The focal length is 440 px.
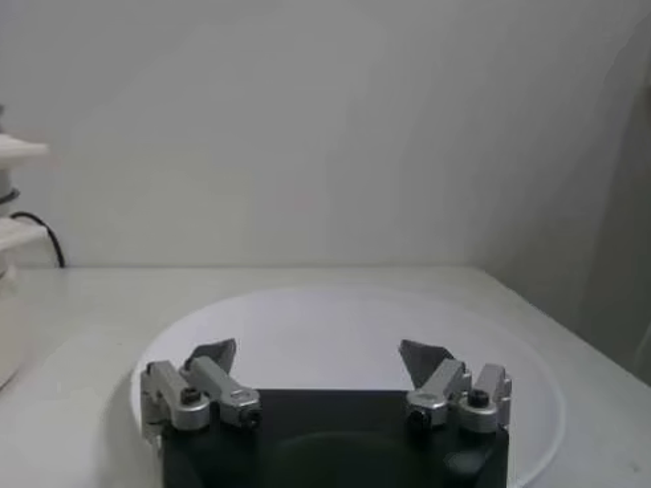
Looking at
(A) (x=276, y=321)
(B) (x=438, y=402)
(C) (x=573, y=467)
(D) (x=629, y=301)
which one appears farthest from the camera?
(D) (x=629, y=301)

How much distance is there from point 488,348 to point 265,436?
29.9cm

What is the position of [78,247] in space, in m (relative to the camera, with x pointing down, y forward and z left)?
(0.005, 0.602, 0.352)

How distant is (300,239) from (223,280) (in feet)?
0.417

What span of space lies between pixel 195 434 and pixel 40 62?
23.87 inches

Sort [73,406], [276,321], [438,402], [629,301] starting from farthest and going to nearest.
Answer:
[629,301]
[276,321]
[73,406]
[438,402]

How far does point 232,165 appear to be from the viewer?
1.961 ft

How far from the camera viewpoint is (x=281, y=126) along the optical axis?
1.943 feet

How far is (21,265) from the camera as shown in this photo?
602 millimetres

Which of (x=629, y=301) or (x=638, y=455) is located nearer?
(x=638, y=455)

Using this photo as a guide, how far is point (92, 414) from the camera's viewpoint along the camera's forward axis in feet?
0.990

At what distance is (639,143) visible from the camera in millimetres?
653

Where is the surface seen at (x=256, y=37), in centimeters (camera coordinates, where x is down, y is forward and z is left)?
(-26.5, 56.2, 9.0)

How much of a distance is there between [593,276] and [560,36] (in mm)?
353

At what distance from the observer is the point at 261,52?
1.858 feet

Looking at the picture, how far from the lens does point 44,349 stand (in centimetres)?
38.3

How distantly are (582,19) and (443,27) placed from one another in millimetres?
187

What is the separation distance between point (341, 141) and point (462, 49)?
197mm

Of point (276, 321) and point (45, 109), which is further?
point (45, 109)

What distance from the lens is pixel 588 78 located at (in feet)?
2.038

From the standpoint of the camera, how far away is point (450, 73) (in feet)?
1.964

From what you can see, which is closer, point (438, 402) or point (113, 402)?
point (438, 402)

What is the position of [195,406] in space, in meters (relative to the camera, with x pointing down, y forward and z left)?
(0.052, 0.137, 0.042)
